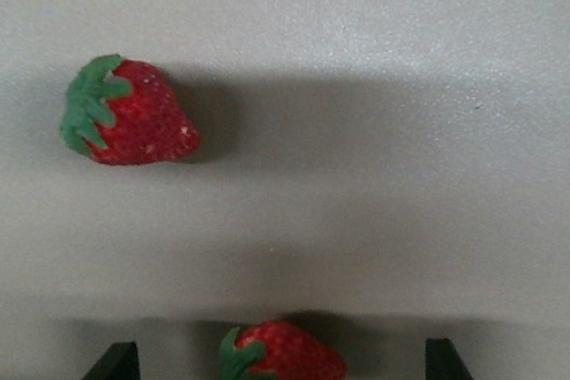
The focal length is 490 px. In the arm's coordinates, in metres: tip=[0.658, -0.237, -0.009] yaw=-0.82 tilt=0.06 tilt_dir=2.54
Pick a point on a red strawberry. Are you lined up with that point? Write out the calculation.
Red strawberry: at (124, 118)
Where the gripper would land: (283, 351)
Gap right in the picture ~ -0.038 m
Gap up in the picture ~ 0.079 m
Picture right, in the arm's axes = (cos(yaw), sin(yaw)) = (cos(-0.82), sin(-0.82)) = (0.682, -0.731)
Picture up, in the arm's axes = (-sin(yaw), cos(yaw)) = (0.731, 0.682)
Move = gap right * picture right + gap up * picture up = -0.038 * (0.682, -0.731) + 0.079 * (0.731, 0.682) = (0.032, 0.082) m
Target = tip + move = (0.658, -0.237) + (0.032, 0.082) = (0.690, -0.155) m
Length of the move = sqrt(0.032**2 + 0.082**2) = 0.088 m
Lined up (within 0.02 m)? 0.088 >= 0.02, so no
